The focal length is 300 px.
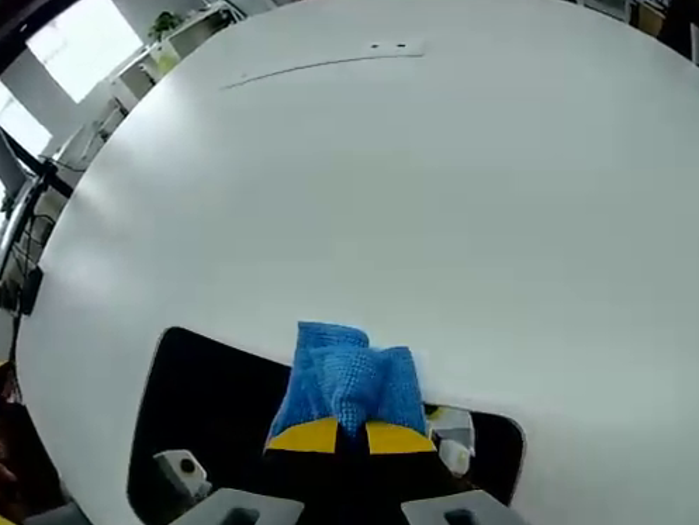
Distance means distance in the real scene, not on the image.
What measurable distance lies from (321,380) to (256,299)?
7.9 cm

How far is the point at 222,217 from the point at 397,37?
12.34 inches

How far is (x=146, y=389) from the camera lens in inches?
6.14

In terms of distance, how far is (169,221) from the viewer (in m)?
0.229

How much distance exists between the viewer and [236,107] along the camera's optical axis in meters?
0.293

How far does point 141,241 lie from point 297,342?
0.209 m

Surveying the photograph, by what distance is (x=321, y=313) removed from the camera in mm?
156

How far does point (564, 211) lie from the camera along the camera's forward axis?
0.148m

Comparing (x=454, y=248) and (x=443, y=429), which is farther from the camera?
(x=454, y=248)

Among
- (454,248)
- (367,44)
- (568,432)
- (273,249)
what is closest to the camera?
(568,432)

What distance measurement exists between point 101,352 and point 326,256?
8.75 inches

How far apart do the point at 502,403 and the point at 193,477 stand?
0.175m

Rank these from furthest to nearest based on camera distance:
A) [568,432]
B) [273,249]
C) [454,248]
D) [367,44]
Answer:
1. [367,44]
2. [273,249]
3. [454,248]
4. [568,432]

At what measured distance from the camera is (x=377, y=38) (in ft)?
0.996

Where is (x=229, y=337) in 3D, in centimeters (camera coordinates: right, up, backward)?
(-7.1, -4.3, -16.1)

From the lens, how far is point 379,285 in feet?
0.510

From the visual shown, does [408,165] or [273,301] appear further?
[408,165]

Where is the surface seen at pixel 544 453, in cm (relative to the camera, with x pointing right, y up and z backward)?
(9.4, -8.6, -9.5)

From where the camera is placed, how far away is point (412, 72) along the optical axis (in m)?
0.248

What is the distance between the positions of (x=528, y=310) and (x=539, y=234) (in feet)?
0.157

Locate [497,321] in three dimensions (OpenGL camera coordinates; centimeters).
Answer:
(7.3, -2.8, -13.2)

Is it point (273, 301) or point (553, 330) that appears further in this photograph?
point (273, 301)

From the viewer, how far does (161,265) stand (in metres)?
0.207
